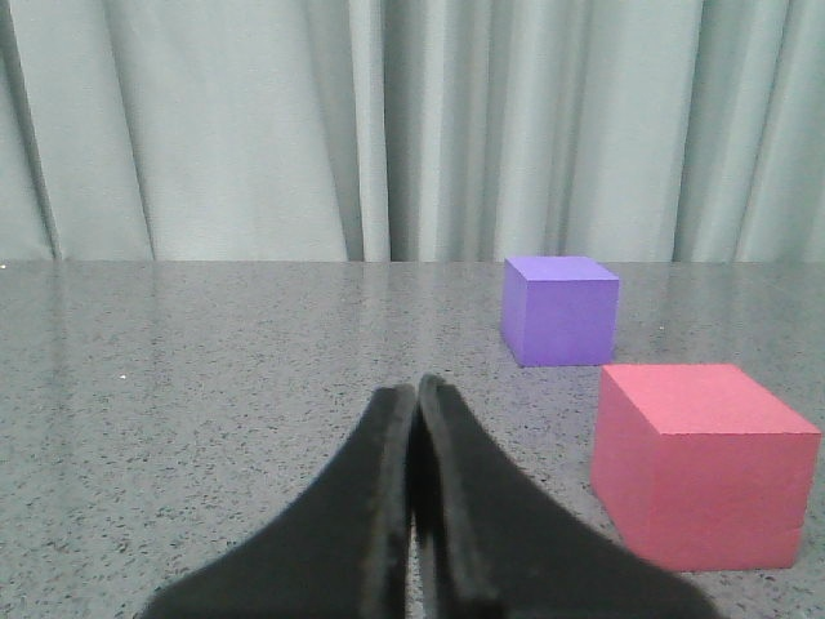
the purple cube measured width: 8 centimeters.
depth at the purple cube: 41 centimeters.
